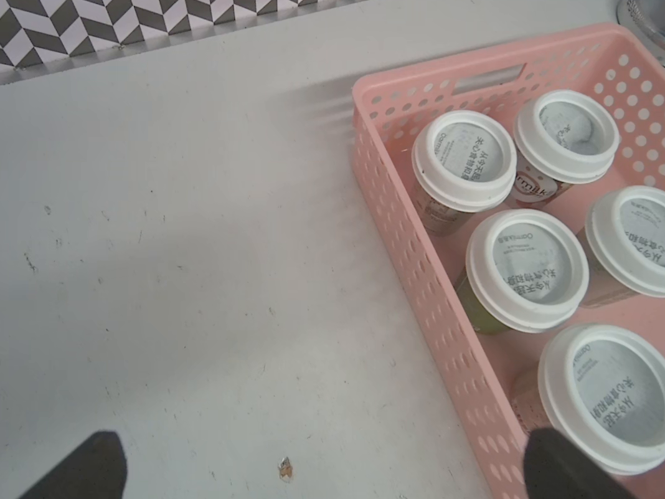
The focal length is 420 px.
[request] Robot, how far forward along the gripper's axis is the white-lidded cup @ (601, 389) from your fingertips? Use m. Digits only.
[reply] 0.103
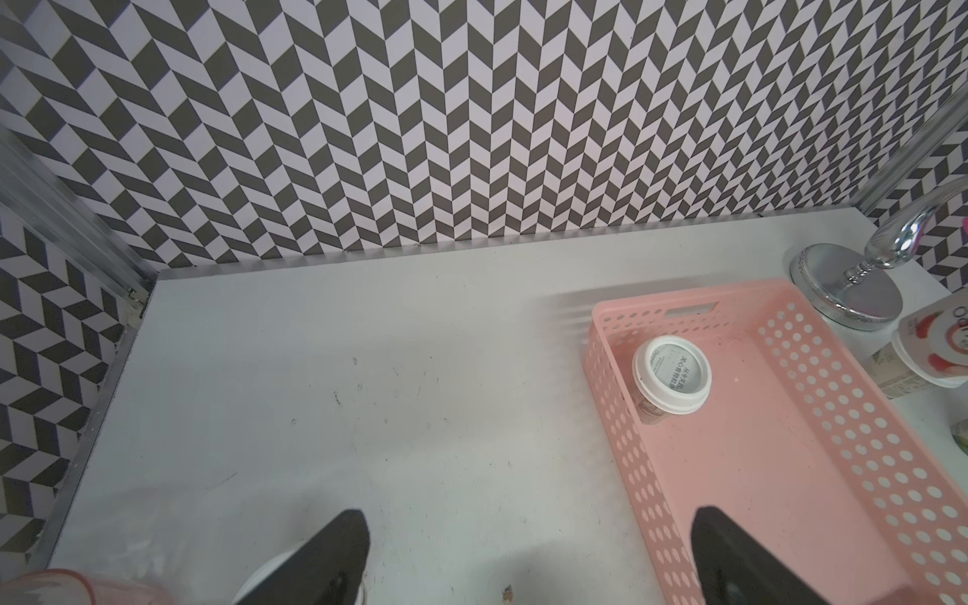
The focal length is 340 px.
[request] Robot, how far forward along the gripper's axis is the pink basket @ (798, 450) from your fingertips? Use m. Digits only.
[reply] 0.208
